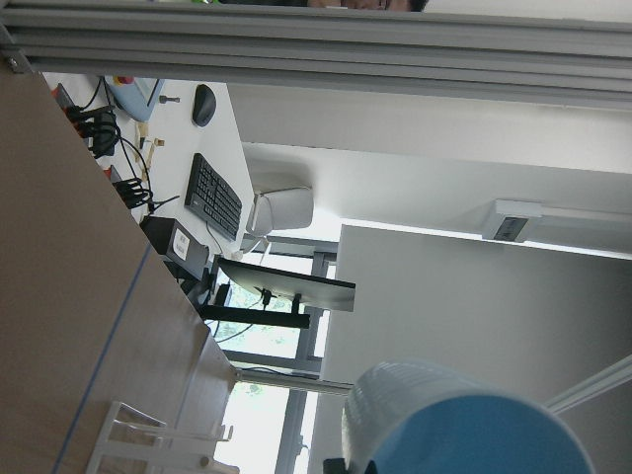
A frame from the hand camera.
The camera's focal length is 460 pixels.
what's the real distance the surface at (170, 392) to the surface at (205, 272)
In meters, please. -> Approx. 0.39 m
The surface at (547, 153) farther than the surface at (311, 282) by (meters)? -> Approx. 1.21 m
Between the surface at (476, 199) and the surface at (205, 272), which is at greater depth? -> The surface at (476, 199)
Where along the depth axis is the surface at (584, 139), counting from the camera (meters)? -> Approx. 2.25 m
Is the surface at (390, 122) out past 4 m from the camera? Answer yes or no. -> No
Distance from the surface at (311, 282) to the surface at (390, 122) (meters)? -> Approx. 1.57 m
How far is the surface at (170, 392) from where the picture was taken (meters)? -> Approx. 0.92 m
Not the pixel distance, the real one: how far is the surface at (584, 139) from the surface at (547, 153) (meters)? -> Approx. 0.20 m
